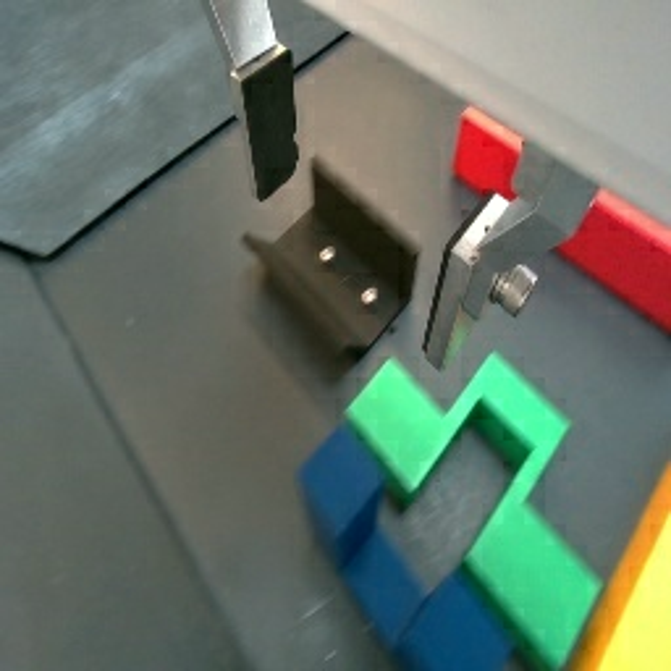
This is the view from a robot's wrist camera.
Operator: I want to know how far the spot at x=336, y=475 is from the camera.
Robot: 19.1 cm
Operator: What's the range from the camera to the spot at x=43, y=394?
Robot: 29.1 cm
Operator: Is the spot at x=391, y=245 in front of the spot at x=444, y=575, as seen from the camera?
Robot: no
